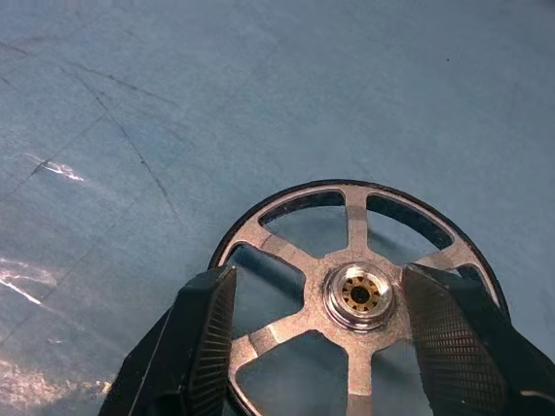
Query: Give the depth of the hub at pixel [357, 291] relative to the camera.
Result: Roughly 10.4 cm from the viewpoint.
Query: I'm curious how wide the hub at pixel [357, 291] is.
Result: roughly 1.7 cm
